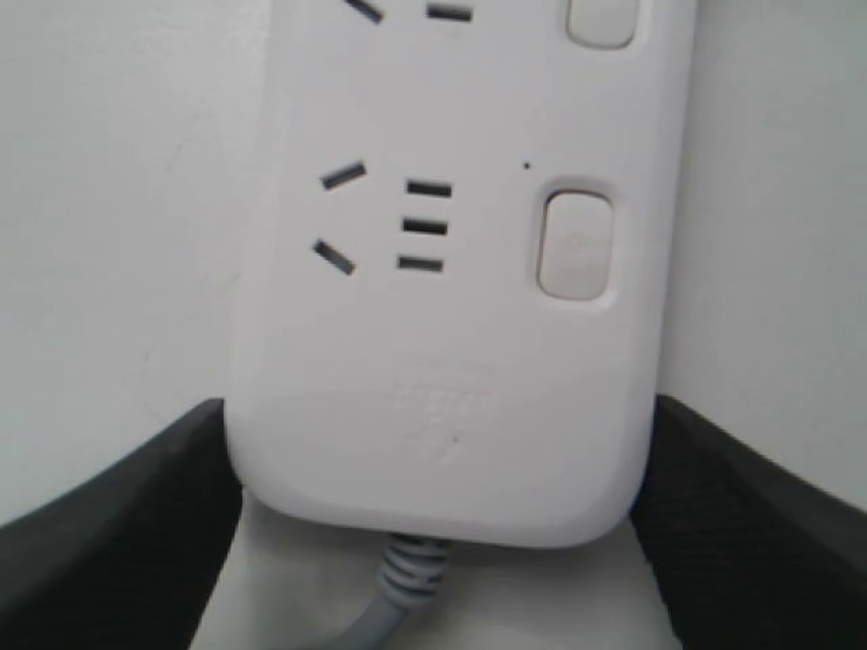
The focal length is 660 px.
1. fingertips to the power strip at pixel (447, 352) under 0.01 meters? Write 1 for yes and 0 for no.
0
